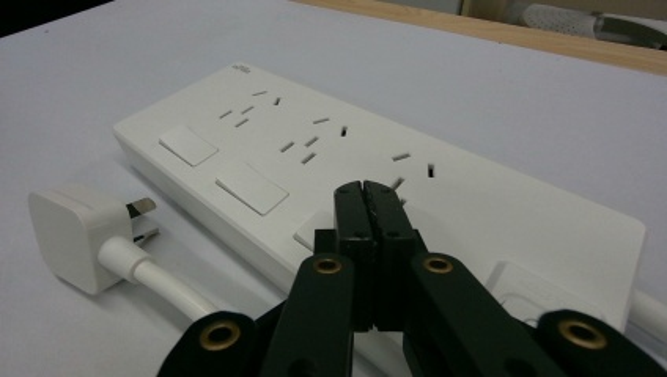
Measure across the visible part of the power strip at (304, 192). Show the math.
Physical span: about 21.0 cm
Edges: (122, 121), (624, 318)
Apparent span = sqrt((624 - 122)^2 + (318 - 121)^2) = 539 px
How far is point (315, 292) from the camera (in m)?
0.062
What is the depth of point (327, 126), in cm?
15.8
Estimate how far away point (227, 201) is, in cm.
12.9
